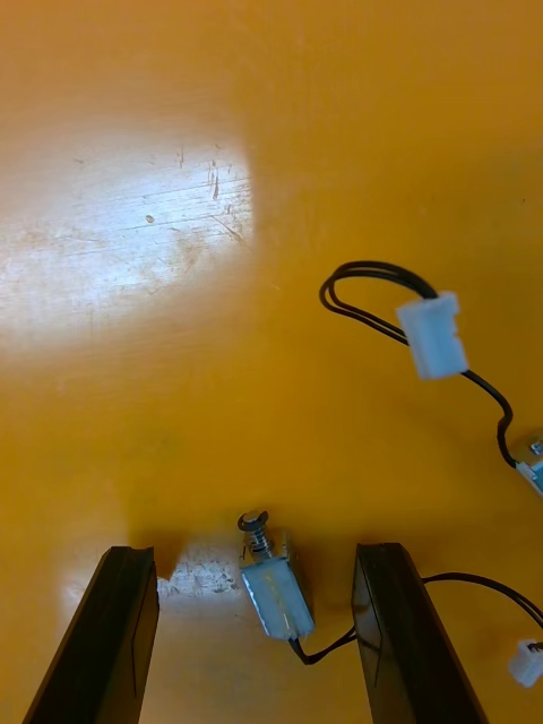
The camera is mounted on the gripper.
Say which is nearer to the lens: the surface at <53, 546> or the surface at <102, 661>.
surface at <102, 661>
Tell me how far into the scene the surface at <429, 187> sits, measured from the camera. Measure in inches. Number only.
3
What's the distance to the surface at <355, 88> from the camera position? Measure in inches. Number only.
3
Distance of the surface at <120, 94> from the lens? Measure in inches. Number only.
3
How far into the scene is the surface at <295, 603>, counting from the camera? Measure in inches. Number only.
4
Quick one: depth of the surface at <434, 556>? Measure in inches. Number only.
4
